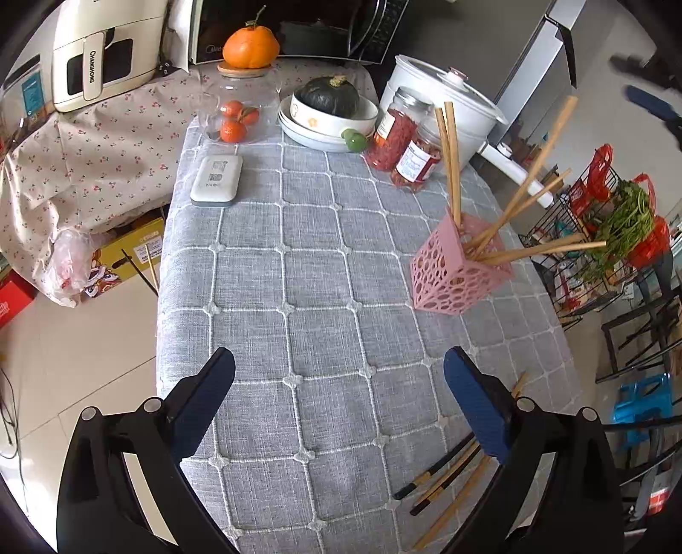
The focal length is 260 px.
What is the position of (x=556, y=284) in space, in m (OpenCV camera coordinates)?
(0.581, 0.017, 0.529)

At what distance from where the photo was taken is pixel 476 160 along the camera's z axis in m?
0.608

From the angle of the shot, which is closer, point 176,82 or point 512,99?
point 176,82

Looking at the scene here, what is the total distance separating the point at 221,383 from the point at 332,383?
0.153m

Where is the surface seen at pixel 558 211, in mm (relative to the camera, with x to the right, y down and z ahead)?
(619, -190, 537)

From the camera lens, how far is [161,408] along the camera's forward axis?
6.1 centimetres

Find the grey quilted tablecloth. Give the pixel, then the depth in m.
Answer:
(298, 298), 0.263 m

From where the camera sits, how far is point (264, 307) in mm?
248

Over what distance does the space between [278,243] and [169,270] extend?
128 millimetres

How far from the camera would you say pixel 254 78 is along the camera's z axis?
28.4 centimetres

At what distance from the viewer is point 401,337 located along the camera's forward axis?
0.893 ft

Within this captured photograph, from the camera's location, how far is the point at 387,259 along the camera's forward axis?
32.1 cm

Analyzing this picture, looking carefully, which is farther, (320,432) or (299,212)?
(299,212)

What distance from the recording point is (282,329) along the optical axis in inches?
9.50

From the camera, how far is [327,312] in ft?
0.866

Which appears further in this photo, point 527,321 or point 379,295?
point 527,321

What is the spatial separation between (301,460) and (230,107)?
455mm

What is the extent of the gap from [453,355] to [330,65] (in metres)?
0.654
